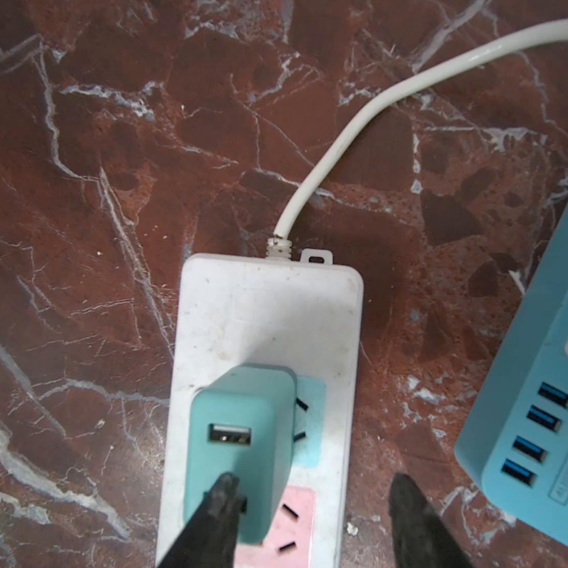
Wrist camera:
If a robot correctly reported which side of the blue power strip seen at (x=556, y=435) the white power strip seen at (x=263, y=310) is on, what did it report, right or left? Format: JSON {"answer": "left"}
From the viewpoint of someone looking back toward the camera, is the teal plug seen at (x=239, y=438) right of the USB port seen at (x=512, y=467)? Format: JSON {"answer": "yes"}
To place a cup beside the blue power strip seen at (x=556, y=435) on the side away from the white power strip seen at (x=263, y=310), should it go left or right of the blue power strip seen at (x=556, y=435) in the image? Format: JSON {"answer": "right"}
Which way should the camera pan to push the USB port seen at (x=512, y=467) out of the frame as quickly as possible: left or right? Format: JSON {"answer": "left"}
Taking the top-left corner as the origin, which would have the minimum y pixel coordinate, the white power strip seen at (x=263, y=310) or the USB port seen at (x=512, y=467)? Format: JSON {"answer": "the white power strip"}
